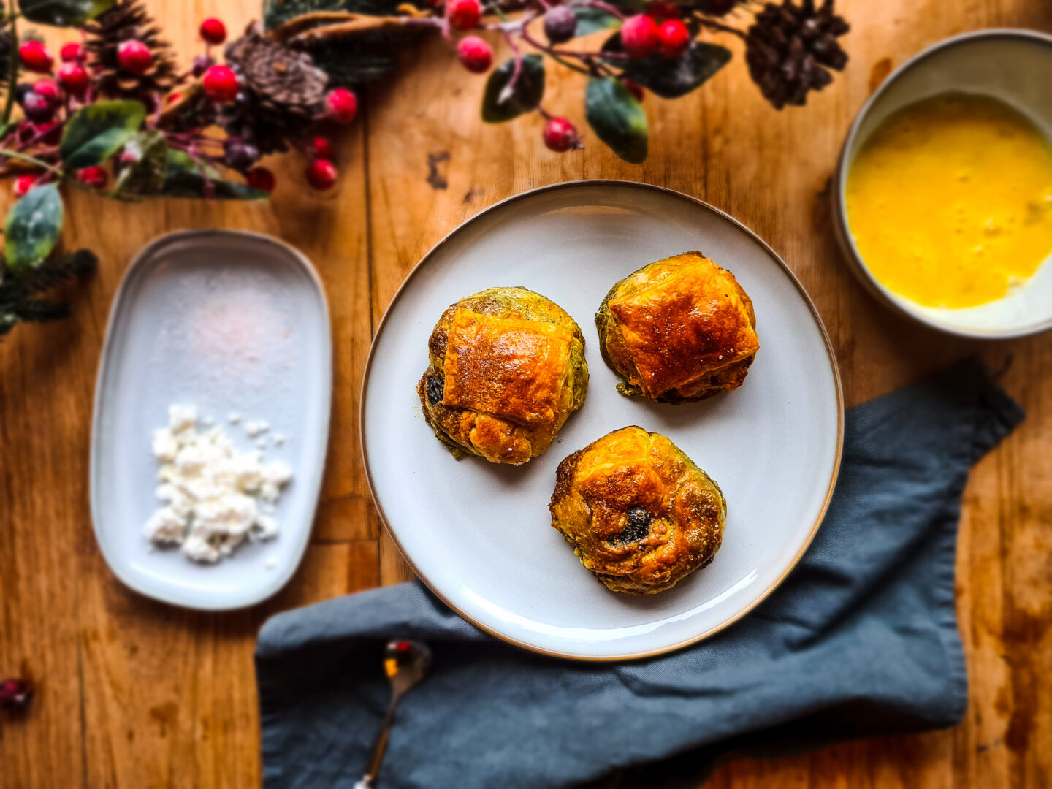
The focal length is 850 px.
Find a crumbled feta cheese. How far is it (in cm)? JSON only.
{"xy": [210, 489], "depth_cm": 46.8}
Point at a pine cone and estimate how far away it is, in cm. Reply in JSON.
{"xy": [272, 92], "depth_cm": 40.0}
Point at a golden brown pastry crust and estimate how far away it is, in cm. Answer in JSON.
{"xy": [638, 511], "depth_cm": 39.2}
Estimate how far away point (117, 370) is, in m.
0.475
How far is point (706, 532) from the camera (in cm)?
39.3
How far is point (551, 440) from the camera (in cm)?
40.9
